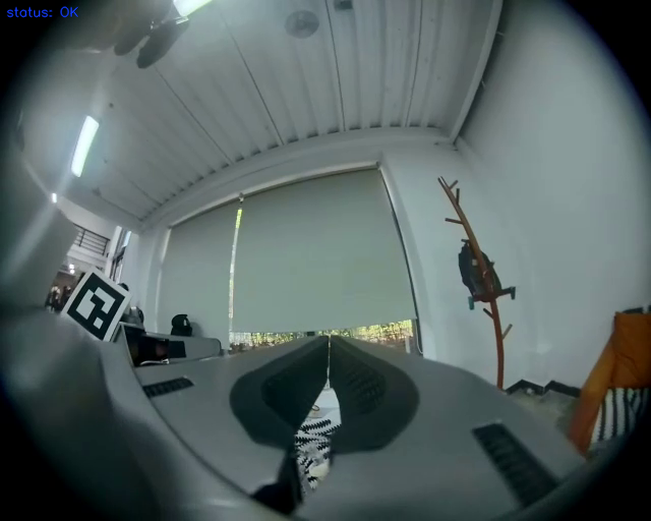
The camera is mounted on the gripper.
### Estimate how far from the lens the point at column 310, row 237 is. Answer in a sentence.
Along the camera's viewing axis, the point at column 310, row 237 is 4.8 feet out.

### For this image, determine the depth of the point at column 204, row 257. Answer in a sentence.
The photo places the point at column 204, row 257 at a depth of 5.5 feet.

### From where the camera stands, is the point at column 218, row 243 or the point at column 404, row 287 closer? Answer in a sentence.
In the comparison between the point at column 218, row 243 and the point at column 404, row 287, the closer to the camera is the point at column 404, row 287.

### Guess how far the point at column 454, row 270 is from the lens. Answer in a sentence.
The distance from the camera to the point at column 454, row 270 is 3.2 feet.

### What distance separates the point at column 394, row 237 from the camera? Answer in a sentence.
In this image, the depth of the point at column 394, row 237 is roughly 4.4 feet.

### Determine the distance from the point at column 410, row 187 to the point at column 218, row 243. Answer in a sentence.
The segment joining the point at column 410, row 187 and the point at column 218, row 243 has a length of 7.3 feet.

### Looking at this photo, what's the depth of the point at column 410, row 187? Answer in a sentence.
The z-distance from the camera to the point at column 410, row 187 is 4.0 feet.

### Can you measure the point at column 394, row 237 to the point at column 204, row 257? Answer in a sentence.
The real-world distance between the point at column 394, row 237 and the point at column 204, row 257 is approximately 7.3 feet.

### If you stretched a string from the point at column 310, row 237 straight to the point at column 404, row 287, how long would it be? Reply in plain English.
Straight-line distance, the point at column 310, row 237 to the point at column 404, row 287: 3.2 feet.

